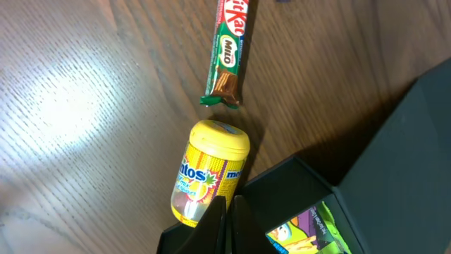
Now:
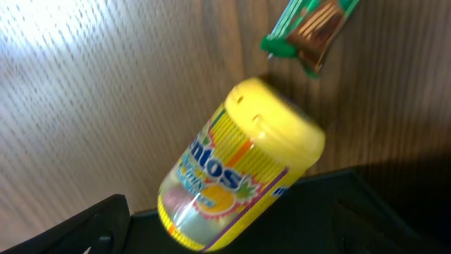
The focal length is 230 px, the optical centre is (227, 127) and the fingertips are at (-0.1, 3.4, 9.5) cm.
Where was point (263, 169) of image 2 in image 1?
[214, 164]
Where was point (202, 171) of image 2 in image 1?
[186, 177]
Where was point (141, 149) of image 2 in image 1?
[155, 183]
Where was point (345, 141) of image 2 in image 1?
[280, 138]
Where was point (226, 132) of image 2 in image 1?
[191, 152]
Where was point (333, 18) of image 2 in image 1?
[229, 78]
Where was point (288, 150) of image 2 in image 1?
[223, 151]
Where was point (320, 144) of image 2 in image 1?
[246, 142]
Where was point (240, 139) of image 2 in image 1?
[197, 153]
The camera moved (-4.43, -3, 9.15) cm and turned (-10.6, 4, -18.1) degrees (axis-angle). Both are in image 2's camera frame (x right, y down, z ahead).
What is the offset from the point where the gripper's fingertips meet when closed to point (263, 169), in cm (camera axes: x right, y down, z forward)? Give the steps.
Match in image 1: (214, 164)
Lens distortion: small
Without the rotation = (214, 164) rotated by (10.6, -4, 18.1) degrees = (194, 114)
Parallax in x = 194 - 263 = -69 px
Pixels from centre = 194 - 227 = -33 px
Depth = (focal length * move right - pixels from centre * move ahead) / parallax = (230 * (-4.43) - (-33) * 9.15) / (-69) = (-1018.9 - (-301.95)) / (-69) = -716.95 / (-69) = 10.4 cm
Right of the camera = (x - centre x) * depth / focal length = (263 - 227) * 10.4 / 230 = 1.6 cm
Down from the camera = (y - centre y) * depth / focal length = (169 - 127) * 10.4 / 230 = 1.9 cm
From the fingertips = (right, down, depth) - fingertips = (1.6, 1.9, 10.4) - (-0.1, 3.4, 9.5) = (1.7, -1.5, 0.9) cm
Would the fingertips close on that exact spot? maybe
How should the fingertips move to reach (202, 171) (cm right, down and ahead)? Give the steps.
Match in image 1: (186, 177)
Lens distortion: small
Without the rotation = (186, 177) rotated by (10.6, -4, 18.1) degrees = (163, 117)
Parallax in y = 117 - 171 = -54 px
Pixels from centre = 117 - 127 = -10 px
Depth = (focal length * move down - pixels from centre * move ahead) / parallax = (230 * (-3) - (-10) * 9.15) / (-54) = (-690 - (-91.5)) / (-54) = -598.5 / (-54) = 11.1 cm
Right of the camera = (x - centre x) * depth / focal length = (202 - 227) * 11.1 / 230 = -1.2 cm
Down from the camera = (y - centre y) * depth / focal length = (171 - 127) * 11.1 / 230 = 2.1 cm
From the fingertips = (right, down, depth) - fingertips = (-1.2, 2.1, 11.1) - (-0.1, 3.4, 9.5) = (-1.1, -1.3, 1.6) cm
Would the fingertips close on that exact spot? no
